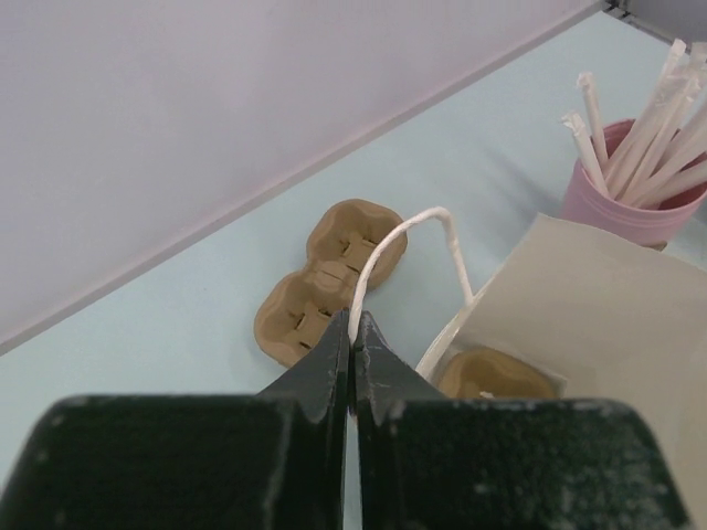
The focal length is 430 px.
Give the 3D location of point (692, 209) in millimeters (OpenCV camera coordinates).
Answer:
(277, -49, 353)

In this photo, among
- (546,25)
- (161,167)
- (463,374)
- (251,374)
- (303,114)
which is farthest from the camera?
(546,25)

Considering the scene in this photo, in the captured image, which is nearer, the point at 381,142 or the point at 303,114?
the point at 303,114

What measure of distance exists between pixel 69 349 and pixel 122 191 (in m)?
0.227

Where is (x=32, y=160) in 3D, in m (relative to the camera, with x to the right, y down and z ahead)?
(-0.352, -0.117, 0.463)

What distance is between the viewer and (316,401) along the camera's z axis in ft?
0.242

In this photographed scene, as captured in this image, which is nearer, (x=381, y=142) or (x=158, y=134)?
(x=158, y=134)

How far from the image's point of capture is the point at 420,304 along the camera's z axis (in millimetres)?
512

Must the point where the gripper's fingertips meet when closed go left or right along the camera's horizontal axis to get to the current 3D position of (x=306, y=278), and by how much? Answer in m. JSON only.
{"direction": "left", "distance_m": 0.056}

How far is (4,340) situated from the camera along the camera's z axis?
1.986 ft

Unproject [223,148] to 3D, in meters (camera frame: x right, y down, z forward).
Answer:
(-0.178, -0.160, 0.573)

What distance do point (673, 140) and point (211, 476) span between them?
0.471 m

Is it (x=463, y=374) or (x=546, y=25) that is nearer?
(x=463, y=374)

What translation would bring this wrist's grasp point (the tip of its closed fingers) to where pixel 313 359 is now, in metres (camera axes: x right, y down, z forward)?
(-0.008, 0.003, -0.051)

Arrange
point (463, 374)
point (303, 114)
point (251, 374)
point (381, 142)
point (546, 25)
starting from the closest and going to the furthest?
point (463, 374), point (251, 374), point (303, 114), point (381, 142), point (546, 25)

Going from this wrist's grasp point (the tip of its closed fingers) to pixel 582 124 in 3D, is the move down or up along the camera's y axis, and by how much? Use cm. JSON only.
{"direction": "up", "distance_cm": 13.6}

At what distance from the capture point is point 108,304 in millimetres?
599

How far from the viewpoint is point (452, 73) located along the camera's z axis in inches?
27.16

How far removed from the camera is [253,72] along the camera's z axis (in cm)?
51.7

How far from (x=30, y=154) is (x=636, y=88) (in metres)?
0.780

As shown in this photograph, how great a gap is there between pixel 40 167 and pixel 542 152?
0.618 metres

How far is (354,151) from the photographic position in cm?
65.7

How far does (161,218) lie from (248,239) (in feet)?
0.404

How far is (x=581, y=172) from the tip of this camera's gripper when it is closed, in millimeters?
326

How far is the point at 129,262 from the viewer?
2.054 feet

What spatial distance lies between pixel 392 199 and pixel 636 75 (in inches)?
16.10

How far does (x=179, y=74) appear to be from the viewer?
476 millimetres
